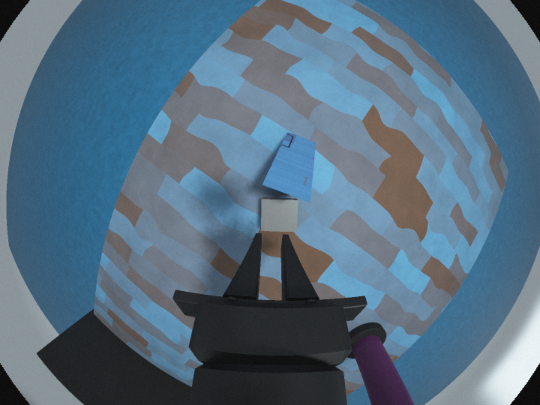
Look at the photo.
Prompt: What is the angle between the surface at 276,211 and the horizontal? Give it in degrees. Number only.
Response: 0

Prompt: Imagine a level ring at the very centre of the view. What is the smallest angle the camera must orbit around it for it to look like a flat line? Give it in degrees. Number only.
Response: 83

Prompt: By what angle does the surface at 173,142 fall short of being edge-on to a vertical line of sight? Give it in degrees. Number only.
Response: 90

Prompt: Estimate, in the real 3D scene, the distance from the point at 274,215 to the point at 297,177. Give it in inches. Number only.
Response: 3

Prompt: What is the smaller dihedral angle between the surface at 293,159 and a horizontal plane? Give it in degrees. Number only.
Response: 56

